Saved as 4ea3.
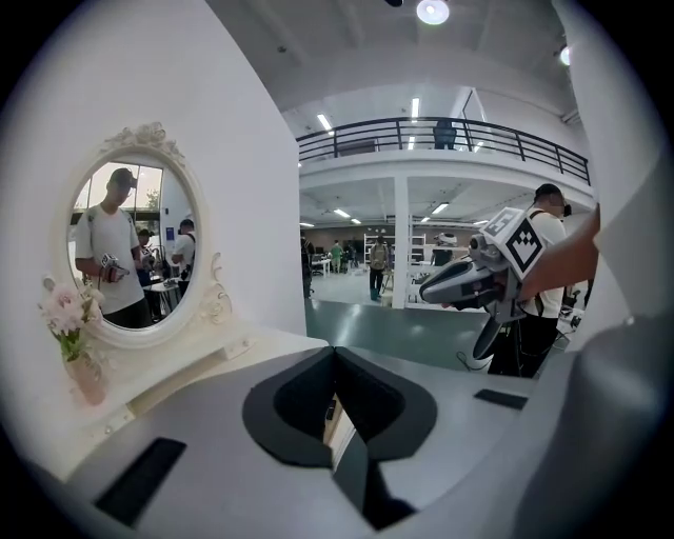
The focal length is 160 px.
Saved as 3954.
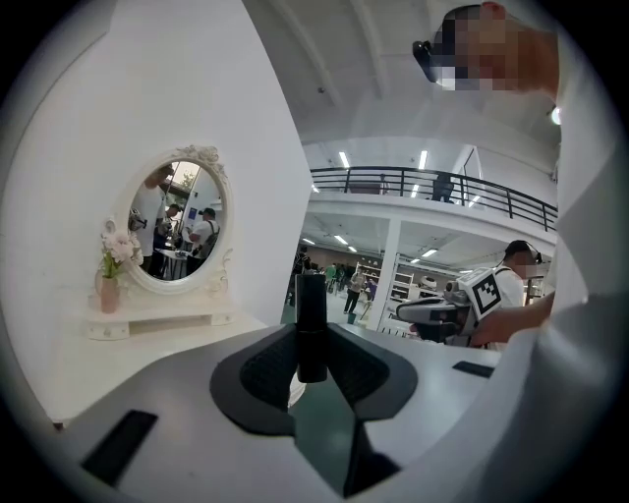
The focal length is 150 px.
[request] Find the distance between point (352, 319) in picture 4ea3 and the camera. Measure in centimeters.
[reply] About 253 centimetres.
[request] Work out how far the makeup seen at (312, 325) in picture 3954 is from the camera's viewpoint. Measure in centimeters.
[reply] About 10 centimetres.
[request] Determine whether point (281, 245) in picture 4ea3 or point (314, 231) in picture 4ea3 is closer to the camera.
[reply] Point (281, 245) in picture 4ea3.
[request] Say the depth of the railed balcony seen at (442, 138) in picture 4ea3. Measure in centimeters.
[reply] About 229 centimetres.
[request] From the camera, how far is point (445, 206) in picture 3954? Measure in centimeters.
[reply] About 227 centimetres.
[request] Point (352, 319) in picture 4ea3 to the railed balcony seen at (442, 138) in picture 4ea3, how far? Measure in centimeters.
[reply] About 396 centimetres.
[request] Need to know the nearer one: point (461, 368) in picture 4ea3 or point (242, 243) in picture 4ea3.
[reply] Point (242, 243) in picture 4ea3.
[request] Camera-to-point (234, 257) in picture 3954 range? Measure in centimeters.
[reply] About 81 centimetres.
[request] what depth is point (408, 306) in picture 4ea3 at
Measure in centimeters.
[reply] About 289 centimetres.
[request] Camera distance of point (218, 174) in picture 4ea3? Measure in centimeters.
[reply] About 52 centimetres.
